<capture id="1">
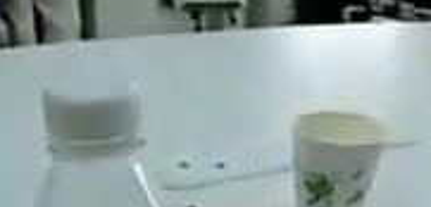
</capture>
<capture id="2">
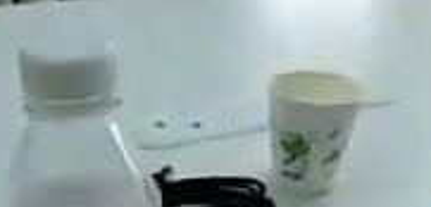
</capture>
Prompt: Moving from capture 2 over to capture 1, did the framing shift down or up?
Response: up

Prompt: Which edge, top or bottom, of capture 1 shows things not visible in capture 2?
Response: top

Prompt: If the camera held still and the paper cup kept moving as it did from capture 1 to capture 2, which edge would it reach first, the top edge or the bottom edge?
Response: the top edge

